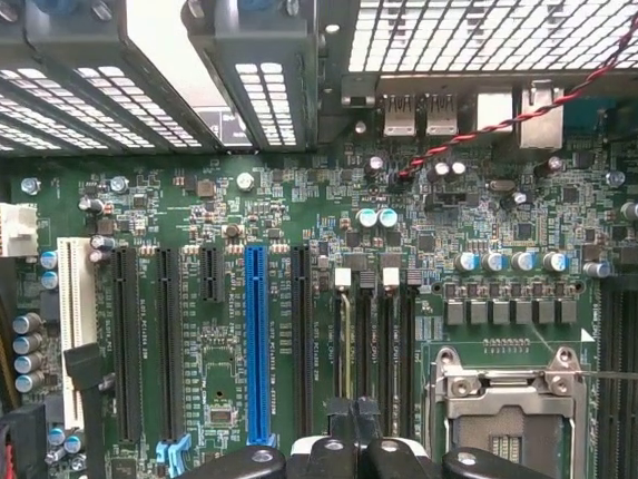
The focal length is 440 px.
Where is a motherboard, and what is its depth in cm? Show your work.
Pixel: (245, 289)
Edge pixels: (17, 339), (600, 305)
Apparent size = √((600 - 17)² + (339 - 305)²) = 584 px
Real size ≈ 27.2 cm
Depth = focal length · real size / apparent size = 440 · 27.2 / 584 = 20.5 cm
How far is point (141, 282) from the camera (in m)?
0.21
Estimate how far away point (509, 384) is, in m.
0.20
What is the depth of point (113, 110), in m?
0.14
